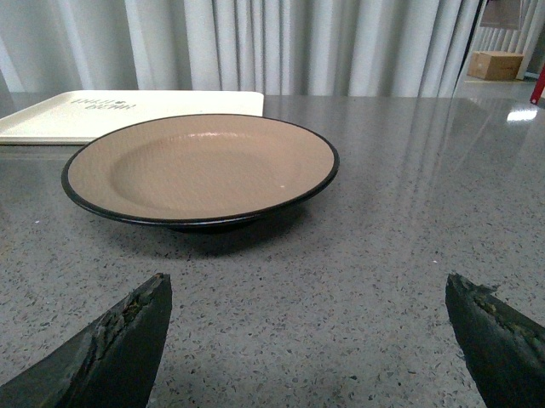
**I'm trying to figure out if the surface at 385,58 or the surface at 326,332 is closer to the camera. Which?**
The surface at 326,332

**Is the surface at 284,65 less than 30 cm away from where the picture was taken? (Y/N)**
N

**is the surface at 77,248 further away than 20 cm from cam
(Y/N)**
Y

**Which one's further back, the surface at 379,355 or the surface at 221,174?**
The surface at 221,174

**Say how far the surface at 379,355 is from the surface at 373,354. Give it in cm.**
0.3 cm

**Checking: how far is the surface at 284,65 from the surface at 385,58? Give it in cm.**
20.8 cm

